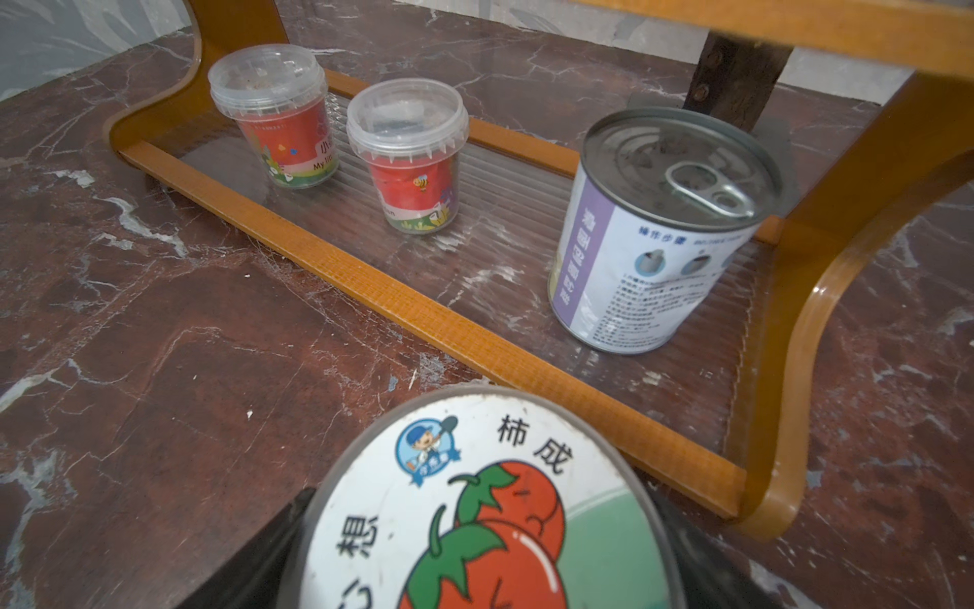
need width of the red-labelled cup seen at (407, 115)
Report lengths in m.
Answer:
Edge to edge, the red-labelled cup seen at (407, 115) spans 0.054 meters.
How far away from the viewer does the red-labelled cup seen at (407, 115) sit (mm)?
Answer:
In camera coordinates, the red-labelled cup seen at (407, 115) has a depth of 202 millimeters.
